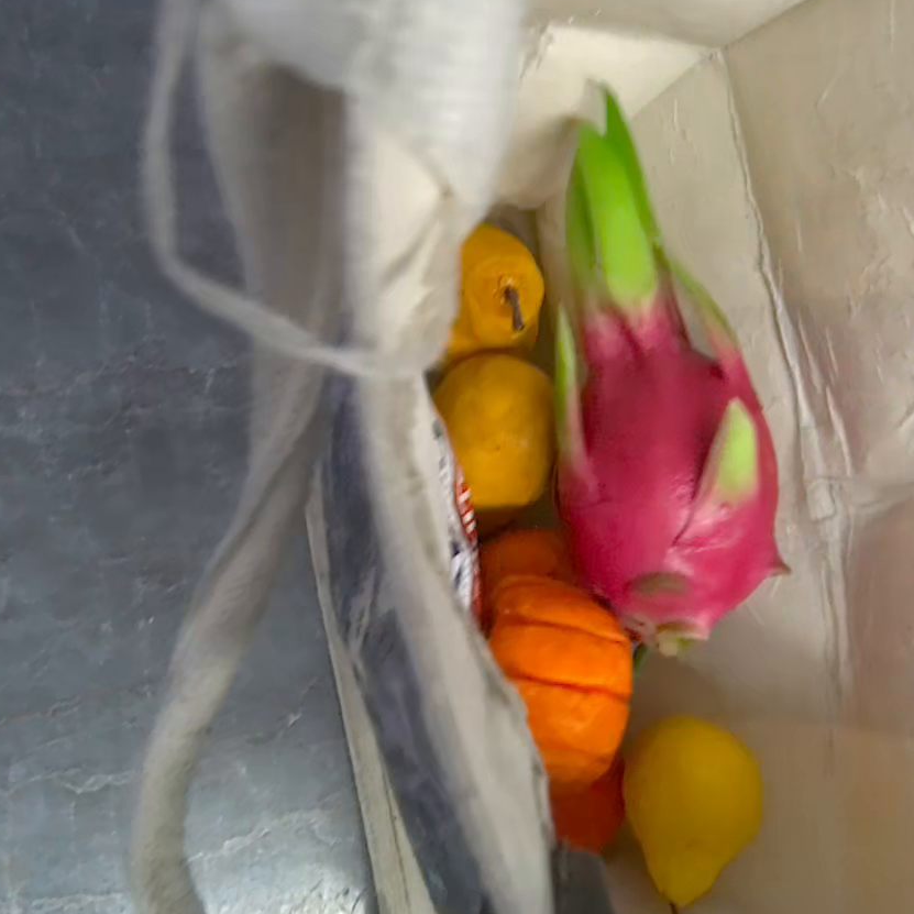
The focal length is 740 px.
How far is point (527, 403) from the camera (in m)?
0.28
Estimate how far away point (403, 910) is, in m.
0.33
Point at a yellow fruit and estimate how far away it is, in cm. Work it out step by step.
Position in the image: (690, 786)
Opposite edges: (642, 851), (738, 740)
Apparent size = sqrt((738 - 642)**2 + (851 - 740)**2) = 147 px
True size ~ 5.5 cm
Depth = focal length * true size / apparent size = 740 * 5.5 / 147 = 27.7 cm
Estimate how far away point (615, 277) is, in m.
0.25
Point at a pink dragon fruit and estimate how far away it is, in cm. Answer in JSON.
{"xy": [668, 448], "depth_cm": 24.4}
